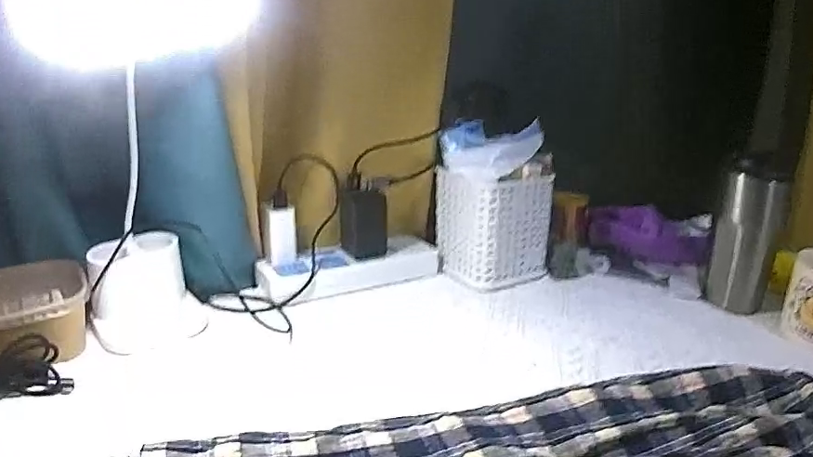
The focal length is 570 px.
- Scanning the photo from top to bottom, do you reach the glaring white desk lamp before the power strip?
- yes
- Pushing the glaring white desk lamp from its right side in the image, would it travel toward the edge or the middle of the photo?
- the edge
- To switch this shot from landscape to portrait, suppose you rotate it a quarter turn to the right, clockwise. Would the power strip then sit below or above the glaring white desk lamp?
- below
